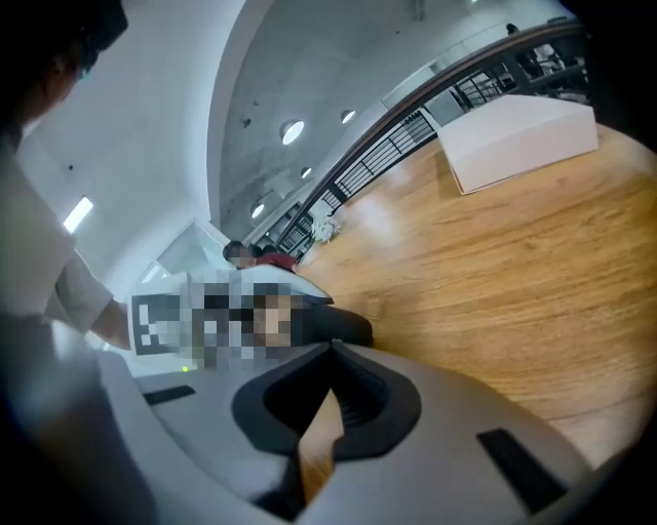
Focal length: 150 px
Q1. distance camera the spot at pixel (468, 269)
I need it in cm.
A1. 12.2 cm

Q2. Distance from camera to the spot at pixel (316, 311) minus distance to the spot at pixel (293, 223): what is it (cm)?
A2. -138.7 cm

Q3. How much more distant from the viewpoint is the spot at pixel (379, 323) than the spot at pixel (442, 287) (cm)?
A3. 3.4 cm

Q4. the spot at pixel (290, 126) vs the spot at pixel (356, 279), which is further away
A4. the spot at pixel (290, 126)

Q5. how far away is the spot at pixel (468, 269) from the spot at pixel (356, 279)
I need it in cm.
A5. 17.2 cm

